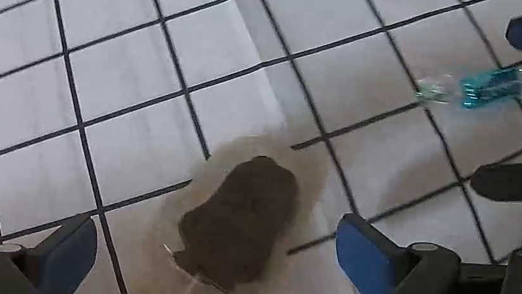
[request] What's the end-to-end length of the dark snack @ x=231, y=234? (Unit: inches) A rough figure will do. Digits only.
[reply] 2
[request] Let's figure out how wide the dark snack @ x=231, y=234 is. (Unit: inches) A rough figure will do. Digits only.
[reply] 1
